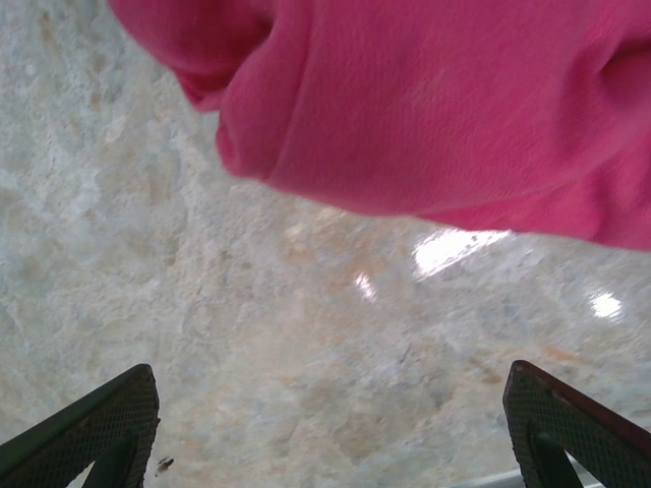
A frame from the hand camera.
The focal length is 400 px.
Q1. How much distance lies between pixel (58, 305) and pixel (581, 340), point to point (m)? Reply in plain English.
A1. The 3D distance between pixel (58, 305) and pixel (581, 340) comes to 0.33 metres.

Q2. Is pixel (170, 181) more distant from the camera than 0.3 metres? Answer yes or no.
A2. no

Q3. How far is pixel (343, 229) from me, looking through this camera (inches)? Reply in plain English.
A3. The z-distance from the camera to pixel (343, 229) is 8 inches.

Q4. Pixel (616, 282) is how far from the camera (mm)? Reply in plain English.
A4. Seen from the camera, pixel (616, 282) lies at a depth of 218 millimetres.

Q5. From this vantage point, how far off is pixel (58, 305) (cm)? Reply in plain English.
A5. Measured from the camera, pixel (58, 305) is 26 centimetres away.

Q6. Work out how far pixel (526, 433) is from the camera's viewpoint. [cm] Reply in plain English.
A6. Seen from the camera, pixel (526, 433) lies at a depth of 8 centimetres.

